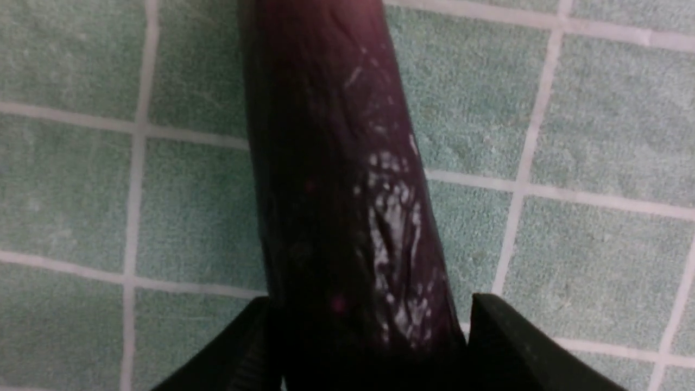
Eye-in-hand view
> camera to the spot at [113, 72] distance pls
approximately 0.120 m
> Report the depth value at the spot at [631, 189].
approximately 0.126 m
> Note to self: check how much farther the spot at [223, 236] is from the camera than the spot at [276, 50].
approximately 0.037 m
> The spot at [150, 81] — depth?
approximately 0.121 m
